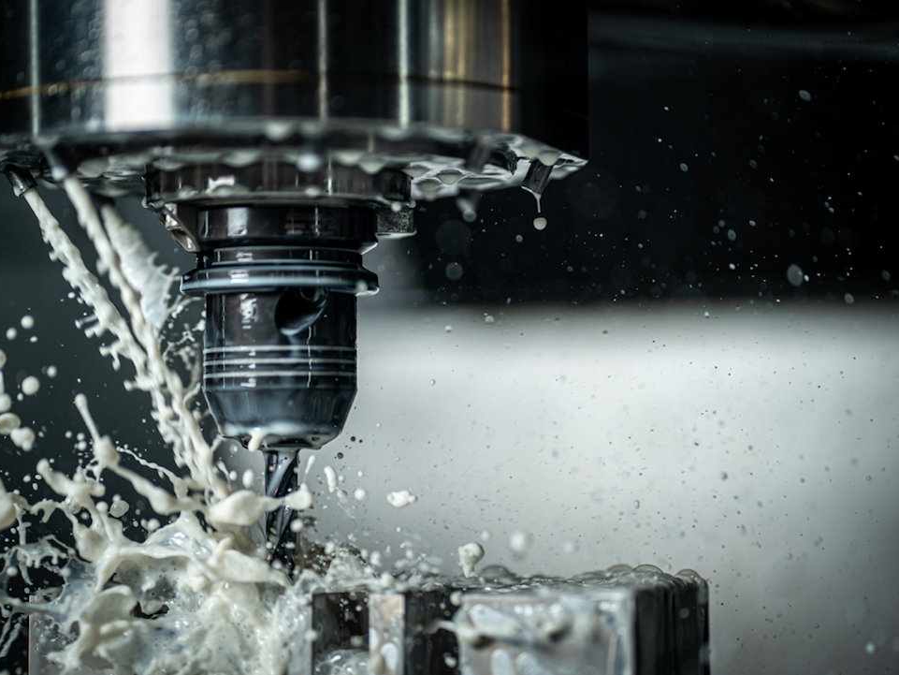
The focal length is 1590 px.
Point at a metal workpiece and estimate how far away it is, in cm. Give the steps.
Position in the image: (413, 633)
Edges: (369, 599), (456, 665)
Span in the image = sqrt((456 - 369)^2 + (665 - 599)^2) = 109 px
Actual span ≈ 3.6 cm
Depth = focal length * actual span / span in the image = 1590 * 3.6 / 109 = 52.5 cm
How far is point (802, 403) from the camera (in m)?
0.688
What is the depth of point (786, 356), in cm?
68.9
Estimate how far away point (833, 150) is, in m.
0.683
